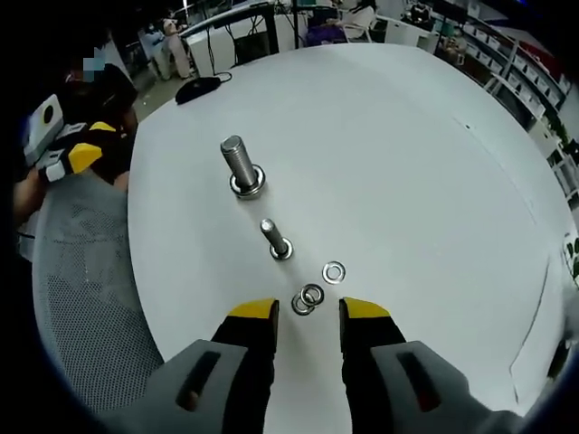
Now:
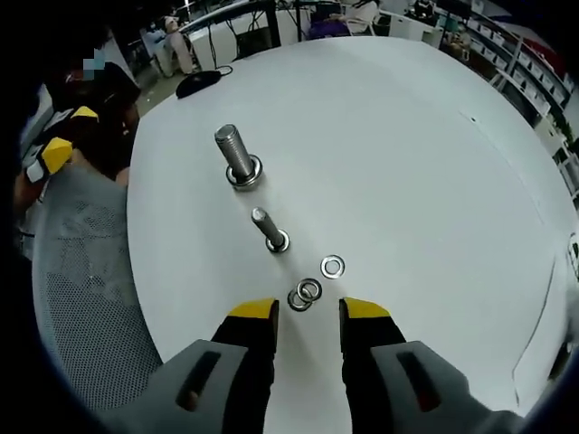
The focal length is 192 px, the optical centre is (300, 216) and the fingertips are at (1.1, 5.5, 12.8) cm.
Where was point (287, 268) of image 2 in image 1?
[290, 274]
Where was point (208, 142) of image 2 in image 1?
[209, 149]
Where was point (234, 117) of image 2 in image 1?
[235, 124]
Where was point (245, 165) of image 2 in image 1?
[249, 176]
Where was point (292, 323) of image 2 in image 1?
[295, 326]
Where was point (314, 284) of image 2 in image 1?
[316, 289]
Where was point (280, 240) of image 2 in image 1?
[284, 248]
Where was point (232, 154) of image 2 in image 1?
[237, 164]
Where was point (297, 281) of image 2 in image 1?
[300, 287]
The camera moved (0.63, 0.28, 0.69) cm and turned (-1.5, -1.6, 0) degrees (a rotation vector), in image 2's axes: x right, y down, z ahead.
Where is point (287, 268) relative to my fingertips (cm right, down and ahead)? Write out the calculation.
In image 1: (290, 274)
Lens distortion: small
Corrected for the turn = (290, 274) rotated by (1.5, 1.6, 0) degrees = (295, 268)
Shift in x = 295 − 287 = 8 px, too small to triangulate
Estimated depth ≈ 15.1 cm
Right of the camera = (x − centre x) × depth / focal length = (287 − 300) × 15.1 / 192 = -1.0 cm
Down from the camera = (y − centre y) × depth / focal length = (268 − 216) × 15.1 / 192 = 4.1 cm
From the fingertips = (right, down, depth) − fingertips = (-1.0, 4.1, 15.1) − (1.1, 5.5, 12.8) = (-2.1, -1.4, 2.3) cm
Between the fingers? no
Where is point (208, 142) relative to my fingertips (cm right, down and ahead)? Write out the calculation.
In image 1: (209, 149)
Lens distortion: too large to triangulate
Estimated depth ≈ 22.4 cm
Right of the camera ≈ -12.4 cm
Down from the camera ≈ -10.0 cm
From the fingertips = (right, down, depth) − fingertips = (-12.4, -10.0, 22.4) − (1.1, 5.5, 12.8) = (-13.5, -15.5, 9.6) cm
Between the fingers? no
